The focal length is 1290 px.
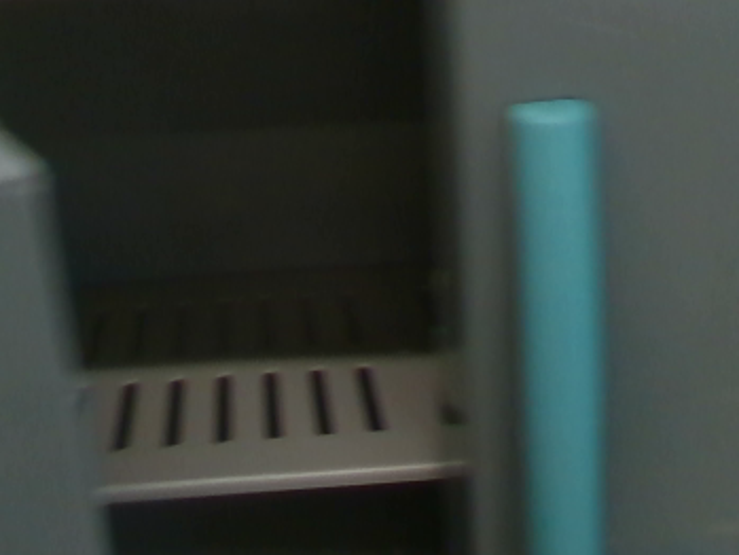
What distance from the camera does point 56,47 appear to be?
587mm

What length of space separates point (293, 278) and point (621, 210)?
289 millimetres

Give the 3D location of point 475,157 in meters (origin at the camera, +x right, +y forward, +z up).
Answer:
(0.027, 0.335, 0.031)

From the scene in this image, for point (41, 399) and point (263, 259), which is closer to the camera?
point (41, 399)

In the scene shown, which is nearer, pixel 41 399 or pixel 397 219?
pixel 41 399

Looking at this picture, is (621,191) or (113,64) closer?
(621,191)

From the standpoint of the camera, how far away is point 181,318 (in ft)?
1.879

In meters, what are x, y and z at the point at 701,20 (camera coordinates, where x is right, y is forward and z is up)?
(0.083, 0.334, 0.064)

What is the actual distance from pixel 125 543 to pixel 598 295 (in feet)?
1.198

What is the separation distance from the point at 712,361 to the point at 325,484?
0.132m

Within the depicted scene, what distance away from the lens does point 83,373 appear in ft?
1.708

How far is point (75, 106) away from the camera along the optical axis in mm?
596

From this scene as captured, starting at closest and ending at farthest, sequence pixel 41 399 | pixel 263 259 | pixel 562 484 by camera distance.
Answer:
pixel 41 399 → pixel 562 484 → pixel 263 259

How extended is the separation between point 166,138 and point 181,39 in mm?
47

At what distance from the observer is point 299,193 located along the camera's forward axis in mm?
615

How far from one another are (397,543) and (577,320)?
13.18 inches

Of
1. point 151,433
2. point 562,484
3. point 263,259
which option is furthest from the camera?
point 263,259

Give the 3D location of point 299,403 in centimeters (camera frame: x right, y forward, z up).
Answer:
(-2.6, 48.2, -4.7)

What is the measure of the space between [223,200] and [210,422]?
0.170 meters

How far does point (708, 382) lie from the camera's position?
0.365 m

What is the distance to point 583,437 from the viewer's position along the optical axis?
336mm

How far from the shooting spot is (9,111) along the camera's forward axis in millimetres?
595

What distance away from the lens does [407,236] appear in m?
0.620
